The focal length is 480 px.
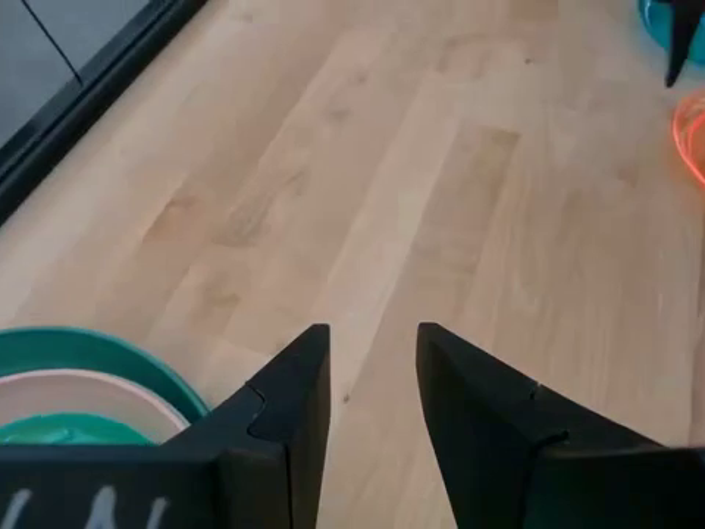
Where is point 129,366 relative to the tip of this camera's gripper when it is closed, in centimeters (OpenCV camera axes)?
(-13.0, 3.7, 15.0)

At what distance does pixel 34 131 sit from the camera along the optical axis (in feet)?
1.268

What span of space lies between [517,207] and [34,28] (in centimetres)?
232.2

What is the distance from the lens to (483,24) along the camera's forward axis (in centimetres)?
48.7

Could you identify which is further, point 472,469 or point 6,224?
point 6,224

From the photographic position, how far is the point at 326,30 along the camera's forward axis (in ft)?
1.584

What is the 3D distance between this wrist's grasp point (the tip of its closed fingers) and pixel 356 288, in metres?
0.220

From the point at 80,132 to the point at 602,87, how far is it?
466 millimetres

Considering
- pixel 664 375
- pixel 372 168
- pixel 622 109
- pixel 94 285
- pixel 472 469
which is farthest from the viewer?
pixel 622 109

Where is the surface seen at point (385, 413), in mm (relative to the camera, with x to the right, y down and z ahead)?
(19, 90, 287)

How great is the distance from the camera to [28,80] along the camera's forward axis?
5.712 ft

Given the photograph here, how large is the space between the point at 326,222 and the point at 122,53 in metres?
0.272

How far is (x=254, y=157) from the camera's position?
0.393 meters

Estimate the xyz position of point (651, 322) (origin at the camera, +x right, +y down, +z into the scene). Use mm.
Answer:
(194, 38, 318)

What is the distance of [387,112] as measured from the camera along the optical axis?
1.377 feet

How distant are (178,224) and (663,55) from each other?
466 mm

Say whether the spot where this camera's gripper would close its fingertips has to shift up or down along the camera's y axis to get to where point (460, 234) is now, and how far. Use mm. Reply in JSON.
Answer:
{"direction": "up", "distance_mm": 42}

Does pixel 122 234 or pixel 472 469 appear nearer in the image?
pixel 472 469

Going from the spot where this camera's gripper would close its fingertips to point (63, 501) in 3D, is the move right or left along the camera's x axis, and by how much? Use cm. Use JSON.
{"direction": "left", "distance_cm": 2.6}

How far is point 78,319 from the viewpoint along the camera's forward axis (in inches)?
12.49

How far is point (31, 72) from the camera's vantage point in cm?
176.6

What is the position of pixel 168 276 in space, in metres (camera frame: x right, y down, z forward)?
(-0.133, 0.009, 0.334)

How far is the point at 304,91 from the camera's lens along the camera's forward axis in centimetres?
43.4

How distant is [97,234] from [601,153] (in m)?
0.404

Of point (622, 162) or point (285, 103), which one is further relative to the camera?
point (285, 103)

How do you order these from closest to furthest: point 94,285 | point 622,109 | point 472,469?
point 472,469
point 94,285
point 622,109

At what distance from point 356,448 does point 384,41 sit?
0.382 meters
